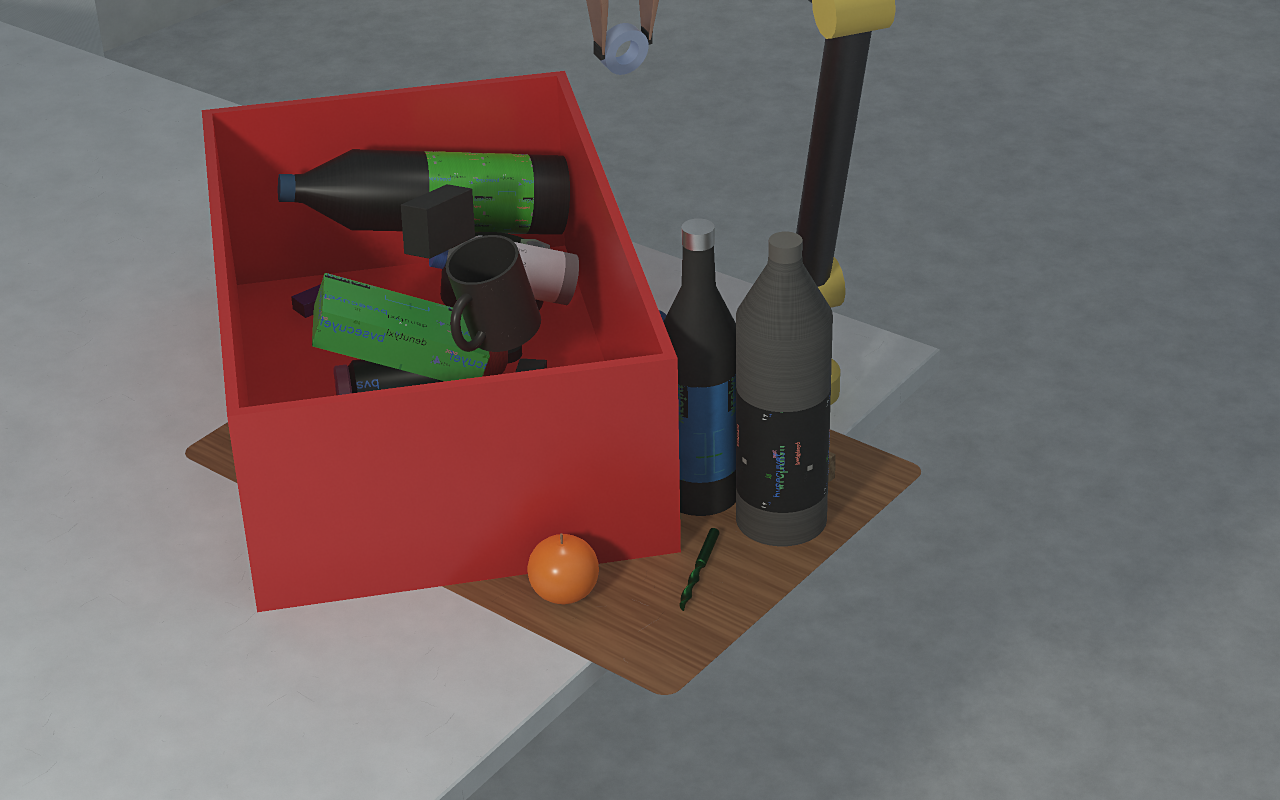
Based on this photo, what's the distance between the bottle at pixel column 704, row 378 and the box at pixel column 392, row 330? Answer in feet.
1.1 ft
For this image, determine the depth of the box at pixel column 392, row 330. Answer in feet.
7.2 ft
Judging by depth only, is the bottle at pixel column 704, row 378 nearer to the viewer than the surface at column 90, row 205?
Yes
